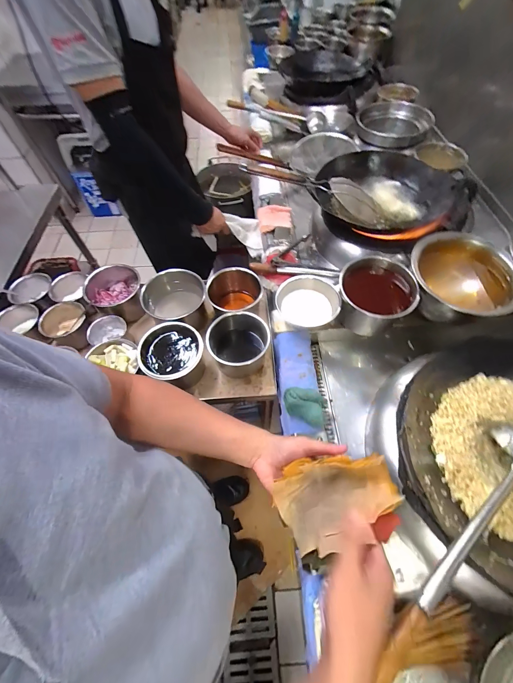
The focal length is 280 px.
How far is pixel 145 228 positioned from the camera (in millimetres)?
1046

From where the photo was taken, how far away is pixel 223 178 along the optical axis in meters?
1.499

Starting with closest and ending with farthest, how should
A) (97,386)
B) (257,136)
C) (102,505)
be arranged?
(102,505) < (97,386) < (257,136)

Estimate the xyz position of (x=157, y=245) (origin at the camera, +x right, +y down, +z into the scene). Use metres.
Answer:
(-0.395, -0.385, 1.120)

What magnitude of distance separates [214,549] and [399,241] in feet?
3.078

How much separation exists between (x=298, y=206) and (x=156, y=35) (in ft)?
2.220

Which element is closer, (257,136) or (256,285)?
(256,285)

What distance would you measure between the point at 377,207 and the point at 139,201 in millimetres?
851

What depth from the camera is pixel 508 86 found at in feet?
3.606

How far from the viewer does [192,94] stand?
3.136 ft

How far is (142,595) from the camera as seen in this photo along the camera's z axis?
208 mm

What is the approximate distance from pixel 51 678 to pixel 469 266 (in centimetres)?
101.6

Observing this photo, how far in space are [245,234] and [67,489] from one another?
38.09 inches

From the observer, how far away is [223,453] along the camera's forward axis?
1.361ft

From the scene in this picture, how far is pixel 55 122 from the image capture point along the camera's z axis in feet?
6.536

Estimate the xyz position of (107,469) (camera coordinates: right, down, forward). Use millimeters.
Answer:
(-116, 100, 219)

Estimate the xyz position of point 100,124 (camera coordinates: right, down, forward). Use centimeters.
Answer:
(-38.4, -53.4, 68.8)

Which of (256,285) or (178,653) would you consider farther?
(256,285)

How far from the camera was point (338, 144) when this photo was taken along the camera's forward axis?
120.3cm

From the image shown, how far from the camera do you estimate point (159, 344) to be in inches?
28.28

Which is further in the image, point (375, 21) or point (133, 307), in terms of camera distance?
point (375, 21)

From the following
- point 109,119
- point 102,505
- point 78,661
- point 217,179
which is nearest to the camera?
point 78,661

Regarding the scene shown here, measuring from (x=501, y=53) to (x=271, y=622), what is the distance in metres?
2.293
